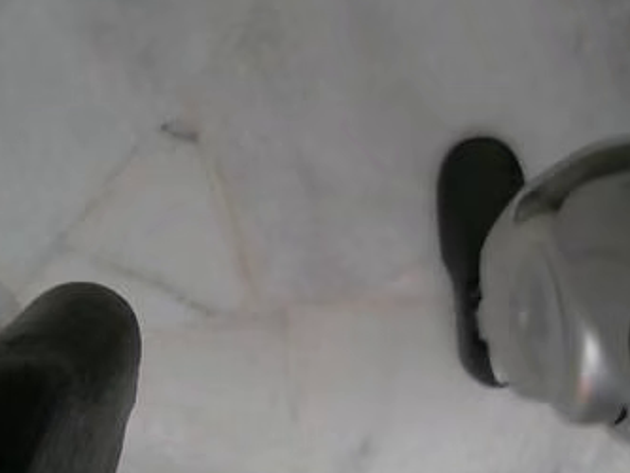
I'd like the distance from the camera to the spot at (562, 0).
56.0cm
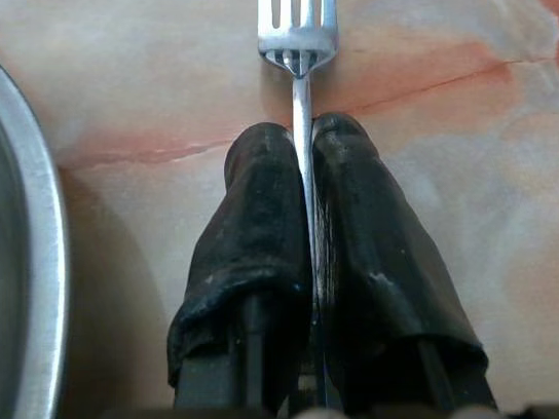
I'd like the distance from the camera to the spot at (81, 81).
12.8cm
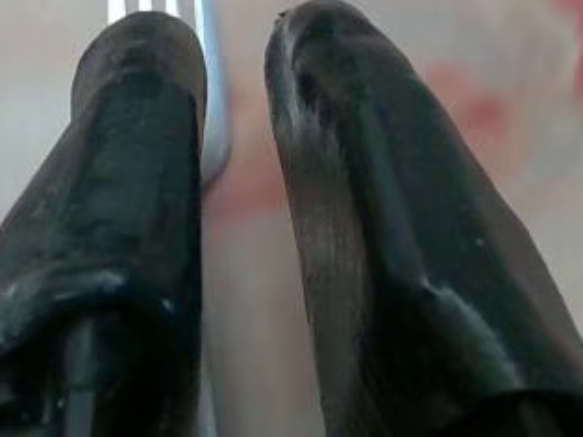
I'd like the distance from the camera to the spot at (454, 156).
7.1cm
